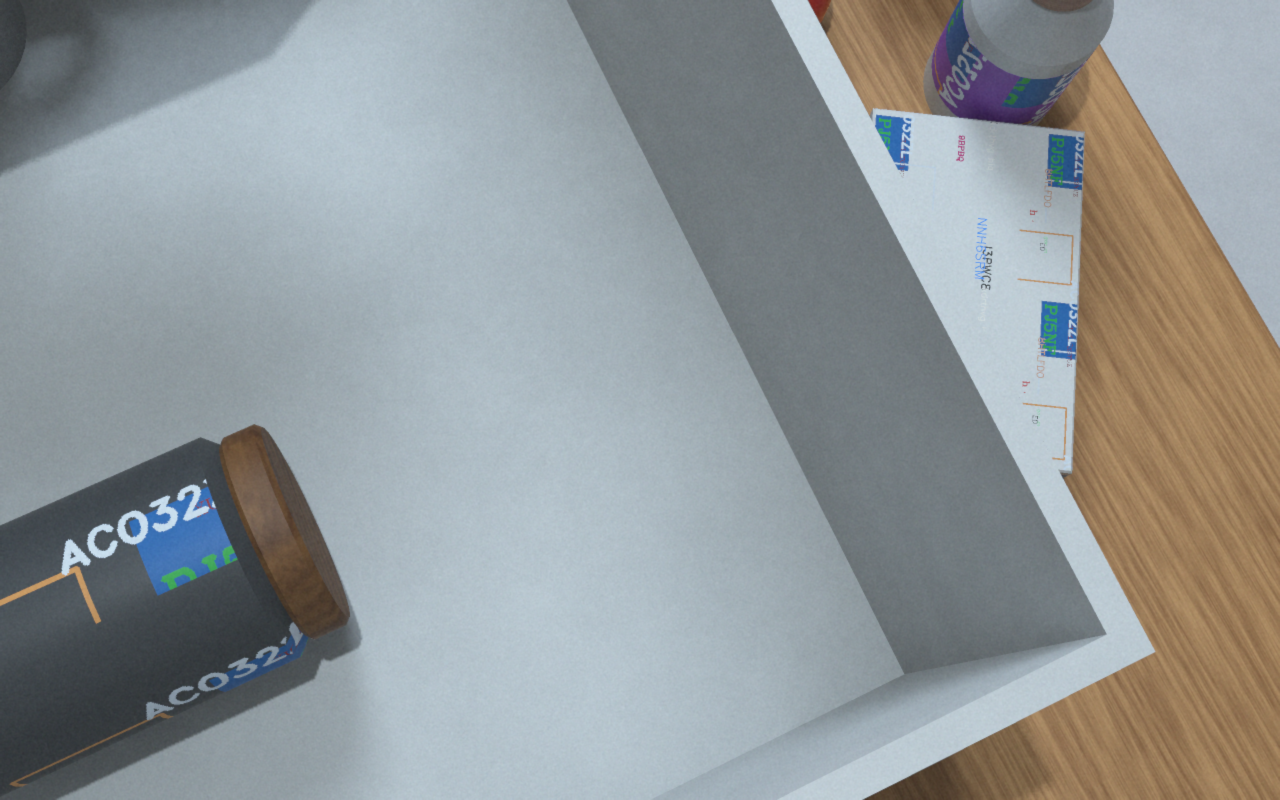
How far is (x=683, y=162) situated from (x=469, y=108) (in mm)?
105

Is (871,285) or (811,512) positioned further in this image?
(811,512)

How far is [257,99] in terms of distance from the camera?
0.600m

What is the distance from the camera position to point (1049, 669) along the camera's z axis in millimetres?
349

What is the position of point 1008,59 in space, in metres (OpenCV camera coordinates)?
(0.130, -0.120, 0.542)

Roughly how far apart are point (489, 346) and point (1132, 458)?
0.815 ft

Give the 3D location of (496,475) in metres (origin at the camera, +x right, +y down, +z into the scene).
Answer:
(-0.053, 0.028, 0.572)

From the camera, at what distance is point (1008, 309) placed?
568 millimetres

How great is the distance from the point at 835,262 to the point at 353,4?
276 mm

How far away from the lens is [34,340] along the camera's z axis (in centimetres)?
57.5

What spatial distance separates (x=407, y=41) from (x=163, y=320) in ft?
0.474

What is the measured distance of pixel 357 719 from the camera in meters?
0.551

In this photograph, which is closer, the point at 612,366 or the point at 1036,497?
the point at 1036,497

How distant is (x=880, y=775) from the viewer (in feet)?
1.123

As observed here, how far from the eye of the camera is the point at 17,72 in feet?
1.960

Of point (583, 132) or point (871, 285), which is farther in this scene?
point (583, 132)

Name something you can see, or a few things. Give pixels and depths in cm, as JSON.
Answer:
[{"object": "jar", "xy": [154, 598], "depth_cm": 47.8}]

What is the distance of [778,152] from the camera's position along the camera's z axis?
43.1 centimetres
